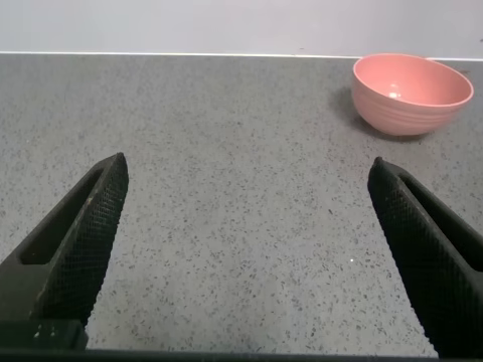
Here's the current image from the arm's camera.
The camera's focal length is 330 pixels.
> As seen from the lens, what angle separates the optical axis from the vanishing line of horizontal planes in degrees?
45
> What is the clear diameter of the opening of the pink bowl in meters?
0.13
